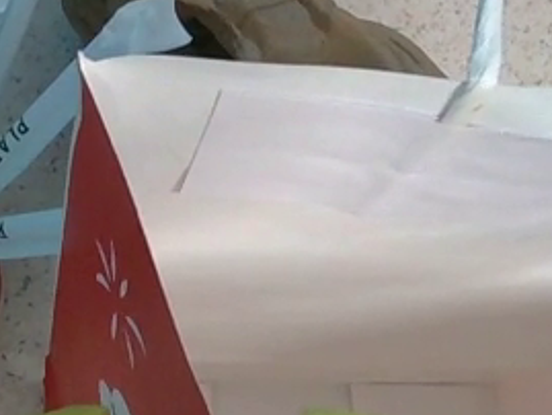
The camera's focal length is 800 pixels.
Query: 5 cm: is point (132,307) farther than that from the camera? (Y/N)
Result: Y
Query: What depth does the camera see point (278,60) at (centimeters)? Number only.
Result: 28.7
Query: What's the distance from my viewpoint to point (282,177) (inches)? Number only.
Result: 5.7
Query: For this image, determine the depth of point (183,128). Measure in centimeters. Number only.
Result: 12.4
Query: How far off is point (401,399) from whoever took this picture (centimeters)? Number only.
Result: 37.9
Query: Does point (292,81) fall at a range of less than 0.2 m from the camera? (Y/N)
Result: Y
